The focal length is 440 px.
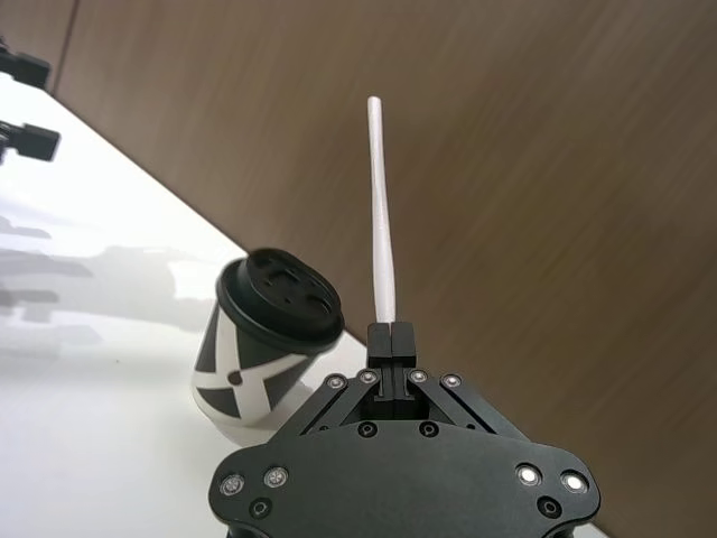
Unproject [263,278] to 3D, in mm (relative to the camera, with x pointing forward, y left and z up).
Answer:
(279, 61, -6)

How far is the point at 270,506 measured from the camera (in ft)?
0.330

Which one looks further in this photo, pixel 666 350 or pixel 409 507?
pixel 666 350

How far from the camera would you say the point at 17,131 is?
0.825 ft

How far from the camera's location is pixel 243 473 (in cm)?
10.8

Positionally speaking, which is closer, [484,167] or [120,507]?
[120,507]

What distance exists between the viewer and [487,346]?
16.92 inches

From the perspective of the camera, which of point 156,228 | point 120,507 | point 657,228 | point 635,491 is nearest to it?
point 120,507

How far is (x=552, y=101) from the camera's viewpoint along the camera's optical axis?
1.227 ft

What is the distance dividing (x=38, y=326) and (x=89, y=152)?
31.5cm

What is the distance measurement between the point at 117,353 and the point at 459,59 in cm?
37.3

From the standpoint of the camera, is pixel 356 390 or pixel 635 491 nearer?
pixel 356 390

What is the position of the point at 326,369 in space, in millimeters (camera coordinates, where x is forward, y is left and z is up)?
(417, 32, -95)

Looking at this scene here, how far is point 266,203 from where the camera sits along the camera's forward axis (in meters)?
0.492

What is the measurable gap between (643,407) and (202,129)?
1.744 feet

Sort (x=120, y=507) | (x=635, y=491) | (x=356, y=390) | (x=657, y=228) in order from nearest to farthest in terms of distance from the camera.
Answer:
(x=356, y=390) < (x=120, y=507) < (x=657, y=228) < (x=635, y=491)

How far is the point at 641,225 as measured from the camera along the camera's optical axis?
0.365 metres

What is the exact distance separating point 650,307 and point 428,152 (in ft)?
0.777

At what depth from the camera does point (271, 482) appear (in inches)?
4.14

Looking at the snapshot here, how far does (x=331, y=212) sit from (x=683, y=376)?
0.354 metres

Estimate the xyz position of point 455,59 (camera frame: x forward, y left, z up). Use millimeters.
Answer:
(396, -86, 189)

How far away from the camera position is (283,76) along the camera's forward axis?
0.456 meters
